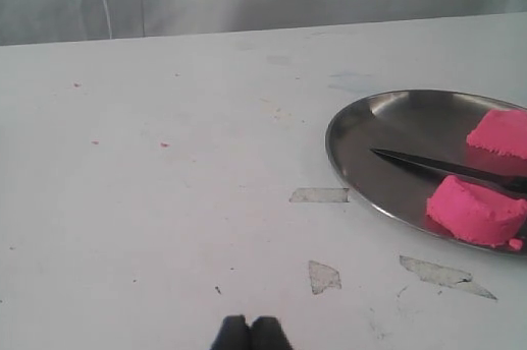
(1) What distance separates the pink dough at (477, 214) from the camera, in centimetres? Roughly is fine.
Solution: 37 centimetres
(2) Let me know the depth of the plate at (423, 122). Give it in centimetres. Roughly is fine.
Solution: 51 centimetres
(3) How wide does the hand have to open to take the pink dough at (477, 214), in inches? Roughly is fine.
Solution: 2 inches
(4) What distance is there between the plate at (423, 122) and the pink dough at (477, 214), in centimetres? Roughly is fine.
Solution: 17 centimetres
